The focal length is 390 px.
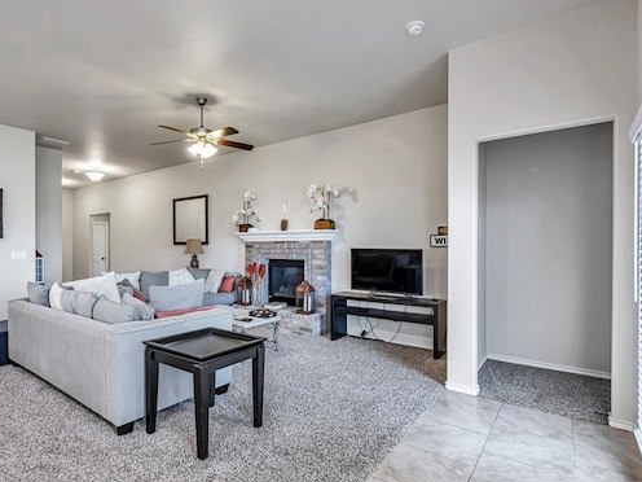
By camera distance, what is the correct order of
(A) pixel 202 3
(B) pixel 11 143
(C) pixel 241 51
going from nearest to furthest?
1. (A) pixel 202 3
2. (C) pixel 241 51
3. (B) pixel 11 143

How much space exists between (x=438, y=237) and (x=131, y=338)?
11.7ft

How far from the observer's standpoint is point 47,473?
1.97 meters

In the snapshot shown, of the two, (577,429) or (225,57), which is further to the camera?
(225,57)

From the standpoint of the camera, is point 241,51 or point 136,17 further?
point 241,51

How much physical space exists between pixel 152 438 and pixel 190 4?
290 centimetres

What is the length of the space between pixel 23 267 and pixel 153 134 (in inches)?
103

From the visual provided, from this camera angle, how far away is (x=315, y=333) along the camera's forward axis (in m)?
5.19

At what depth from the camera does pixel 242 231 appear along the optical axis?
638cm

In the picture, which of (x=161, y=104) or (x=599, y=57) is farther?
(x=161, y=104)

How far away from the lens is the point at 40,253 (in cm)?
599

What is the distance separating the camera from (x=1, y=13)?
2.63 m

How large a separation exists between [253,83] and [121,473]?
3497 mm

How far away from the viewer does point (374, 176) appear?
526cm

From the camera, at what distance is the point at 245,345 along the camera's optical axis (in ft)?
8.05

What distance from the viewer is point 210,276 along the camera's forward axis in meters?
6.54

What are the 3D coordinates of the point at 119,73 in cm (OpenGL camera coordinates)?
(-193, 160, -360)

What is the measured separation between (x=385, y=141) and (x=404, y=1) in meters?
2.45

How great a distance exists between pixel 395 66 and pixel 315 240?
2.55m

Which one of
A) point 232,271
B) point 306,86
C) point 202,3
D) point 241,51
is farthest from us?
point 232,271

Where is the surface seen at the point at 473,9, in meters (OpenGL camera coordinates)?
(1.08, 1.65, -2.91)

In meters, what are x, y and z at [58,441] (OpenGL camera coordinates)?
(-1.64, -1.25, -2.30)

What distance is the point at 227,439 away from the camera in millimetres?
2394
